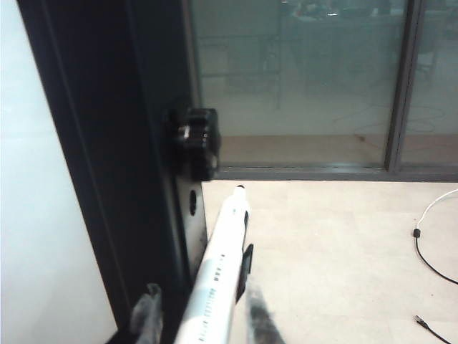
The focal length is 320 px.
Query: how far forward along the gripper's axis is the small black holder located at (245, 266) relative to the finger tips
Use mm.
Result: 21 mm.
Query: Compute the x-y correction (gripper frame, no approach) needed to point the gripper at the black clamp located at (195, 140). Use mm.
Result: Go 2 mm to the left and 42 mm up.
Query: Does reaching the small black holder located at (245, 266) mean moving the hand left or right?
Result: Hmm, right.
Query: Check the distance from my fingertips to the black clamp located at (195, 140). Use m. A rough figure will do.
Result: About 0.05 m.
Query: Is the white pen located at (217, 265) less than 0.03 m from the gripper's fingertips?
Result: Yes.
